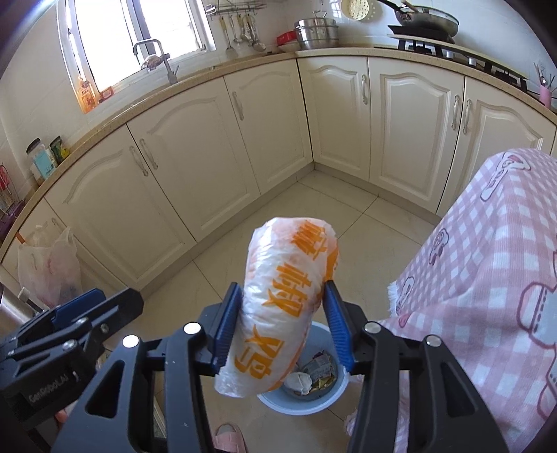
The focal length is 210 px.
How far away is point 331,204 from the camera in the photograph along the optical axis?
1125 millimetres

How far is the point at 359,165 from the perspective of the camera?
3.451ft

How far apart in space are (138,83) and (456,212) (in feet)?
4.857

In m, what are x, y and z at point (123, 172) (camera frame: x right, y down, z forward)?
(-0.579, -0.222, 0.609)

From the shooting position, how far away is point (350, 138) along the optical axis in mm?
978

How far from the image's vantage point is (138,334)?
0.794 meters

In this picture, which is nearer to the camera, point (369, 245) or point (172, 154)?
point (172, 154)

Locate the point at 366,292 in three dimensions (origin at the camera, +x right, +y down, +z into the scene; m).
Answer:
(0.336, 0.233, 0.770)

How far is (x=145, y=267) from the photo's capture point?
2.815 ft

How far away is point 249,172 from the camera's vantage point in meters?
1.031

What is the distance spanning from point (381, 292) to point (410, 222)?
42.6 cm

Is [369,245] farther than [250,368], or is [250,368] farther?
[369,245]

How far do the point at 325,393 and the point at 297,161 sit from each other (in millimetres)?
1157

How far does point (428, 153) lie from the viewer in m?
0.694

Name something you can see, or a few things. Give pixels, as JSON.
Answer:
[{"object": "plastic bag", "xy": [48, 268]}, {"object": "pink checked cloth", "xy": [487, 264]}, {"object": "pink slipper", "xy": [229, 435]}]

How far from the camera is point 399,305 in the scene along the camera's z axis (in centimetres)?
34.1

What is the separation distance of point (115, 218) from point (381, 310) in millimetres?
1091

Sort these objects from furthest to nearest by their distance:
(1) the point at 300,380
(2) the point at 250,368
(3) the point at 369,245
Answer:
(3) the point at 369,245 > (1) the point at 300,380 > (2) the point at 250,368
